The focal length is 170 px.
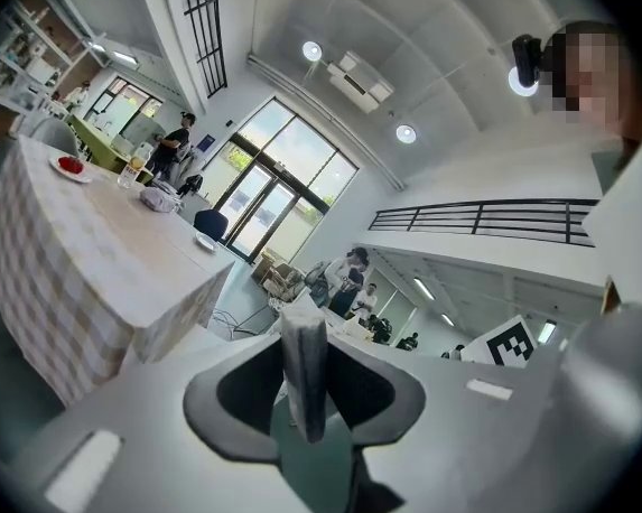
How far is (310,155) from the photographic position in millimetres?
4468

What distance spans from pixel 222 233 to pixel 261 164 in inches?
127.26

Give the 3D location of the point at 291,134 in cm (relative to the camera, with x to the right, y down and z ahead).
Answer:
(-77.4, -347.0, 414.6)

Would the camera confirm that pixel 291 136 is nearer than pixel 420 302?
Yes

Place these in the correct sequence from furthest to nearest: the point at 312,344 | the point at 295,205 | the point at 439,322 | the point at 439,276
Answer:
the point at 439,322 → the point at 295,205 → the point at 439,276 → the point at 312,344

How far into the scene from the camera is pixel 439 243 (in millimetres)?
2920

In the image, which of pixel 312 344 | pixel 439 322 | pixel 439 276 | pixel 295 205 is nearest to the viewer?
pixel 312 344

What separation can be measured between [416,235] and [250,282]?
363.2cm

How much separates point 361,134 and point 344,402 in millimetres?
5635

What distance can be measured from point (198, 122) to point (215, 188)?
5.922 ft

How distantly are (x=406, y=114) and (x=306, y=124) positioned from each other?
2.813 m

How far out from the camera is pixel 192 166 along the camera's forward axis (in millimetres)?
3042

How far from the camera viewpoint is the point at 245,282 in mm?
2999

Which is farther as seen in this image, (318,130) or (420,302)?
(420,302)

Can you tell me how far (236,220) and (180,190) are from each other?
1.576 metres

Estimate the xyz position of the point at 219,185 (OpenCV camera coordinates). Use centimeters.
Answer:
(-261.5, -185.9, 373.2)

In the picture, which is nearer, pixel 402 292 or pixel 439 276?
pixel 439 276

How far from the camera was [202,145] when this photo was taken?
309.0 cm

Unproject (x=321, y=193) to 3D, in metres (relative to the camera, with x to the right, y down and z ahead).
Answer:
(0.016, -1.844, 4.746)

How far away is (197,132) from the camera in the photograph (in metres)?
2.958

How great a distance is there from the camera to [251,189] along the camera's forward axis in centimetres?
413.6

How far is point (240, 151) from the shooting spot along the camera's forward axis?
12.331 ft

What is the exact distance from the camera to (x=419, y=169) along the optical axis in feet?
15.458
